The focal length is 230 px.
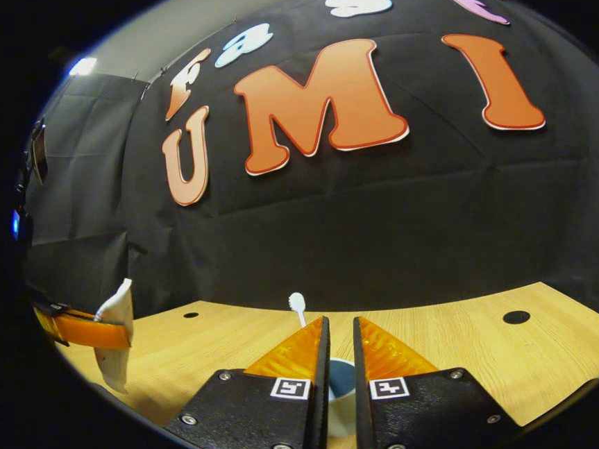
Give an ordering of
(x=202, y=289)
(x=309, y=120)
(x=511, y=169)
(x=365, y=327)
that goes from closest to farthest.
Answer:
(x=365, y=327)
(x=511, y=169)
(x=309, y=120)
(x=202, y=289)

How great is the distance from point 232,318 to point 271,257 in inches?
9.92

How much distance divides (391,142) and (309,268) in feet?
1.171

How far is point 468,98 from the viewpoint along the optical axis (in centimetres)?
26.2

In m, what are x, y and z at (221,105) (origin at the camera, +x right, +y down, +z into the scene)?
(-0.254, -0.405, 0.562)

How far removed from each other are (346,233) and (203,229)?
0.484 meters

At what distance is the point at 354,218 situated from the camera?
438mm

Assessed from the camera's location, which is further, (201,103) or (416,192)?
(201,103)

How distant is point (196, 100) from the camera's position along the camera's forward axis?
0.635 metres

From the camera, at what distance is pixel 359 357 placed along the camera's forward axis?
9.0 centimetres

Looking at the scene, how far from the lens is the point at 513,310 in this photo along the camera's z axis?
0.227 metres

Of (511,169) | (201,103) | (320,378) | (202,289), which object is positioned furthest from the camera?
(202,289)

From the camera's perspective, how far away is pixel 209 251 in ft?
2.294

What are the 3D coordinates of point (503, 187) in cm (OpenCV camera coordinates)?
(36.5, -8.0, 27.4)

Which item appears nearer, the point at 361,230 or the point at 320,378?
the point at 320,378

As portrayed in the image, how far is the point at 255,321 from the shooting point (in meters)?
0.538

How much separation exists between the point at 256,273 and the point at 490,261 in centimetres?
57.7

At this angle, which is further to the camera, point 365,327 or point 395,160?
point 395,160

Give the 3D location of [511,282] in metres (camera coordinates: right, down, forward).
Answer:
(0.434, 0.143, 0.291)

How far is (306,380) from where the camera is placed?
0.222 ft

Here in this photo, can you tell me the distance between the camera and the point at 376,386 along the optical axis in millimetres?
60

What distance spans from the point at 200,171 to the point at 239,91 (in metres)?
0.301

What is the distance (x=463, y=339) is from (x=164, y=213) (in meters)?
1.067
